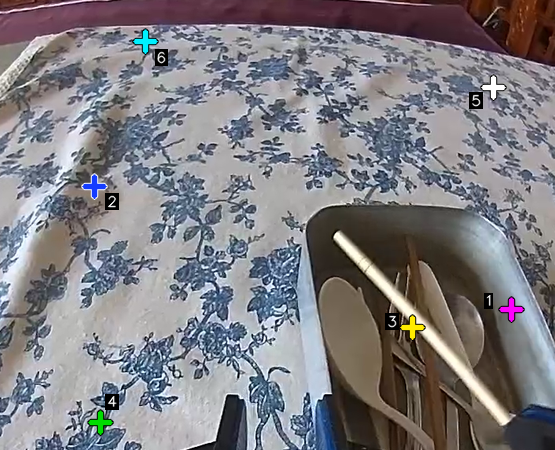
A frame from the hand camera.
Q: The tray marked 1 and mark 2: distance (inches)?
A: 11.9 inches
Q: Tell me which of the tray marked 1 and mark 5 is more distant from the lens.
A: Mark 5
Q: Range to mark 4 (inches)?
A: 8.7 inches
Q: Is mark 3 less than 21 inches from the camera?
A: Yes
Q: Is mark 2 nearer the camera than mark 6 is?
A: Yes
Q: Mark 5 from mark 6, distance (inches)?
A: 17.5 inches
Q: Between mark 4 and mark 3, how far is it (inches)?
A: 7.1 inches
